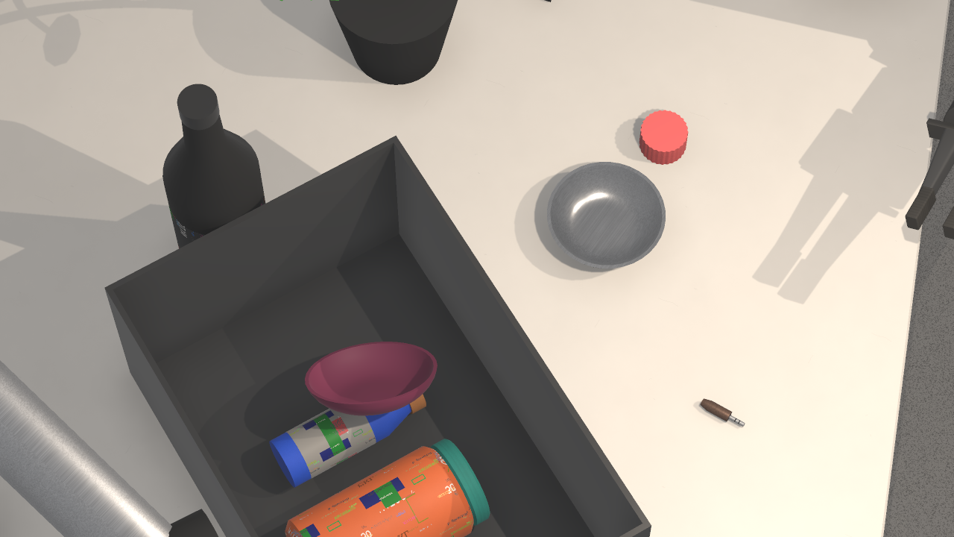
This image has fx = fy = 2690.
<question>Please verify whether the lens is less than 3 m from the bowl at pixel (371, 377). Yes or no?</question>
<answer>yes</answer>
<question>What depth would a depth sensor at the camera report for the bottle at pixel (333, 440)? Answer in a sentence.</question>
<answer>It's 2.17 m away.</answer>
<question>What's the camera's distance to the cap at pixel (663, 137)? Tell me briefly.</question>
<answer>2.30 m or so.</answer>
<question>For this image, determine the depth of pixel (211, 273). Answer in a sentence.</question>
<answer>It's roughly 2.15 m from the lens.</answer>
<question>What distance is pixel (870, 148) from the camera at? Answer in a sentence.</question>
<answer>Pixel (870, 148) sits about 2.33 m away.</answer>
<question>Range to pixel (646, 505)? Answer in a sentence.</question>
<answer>It's 2.19 m away.</answer>
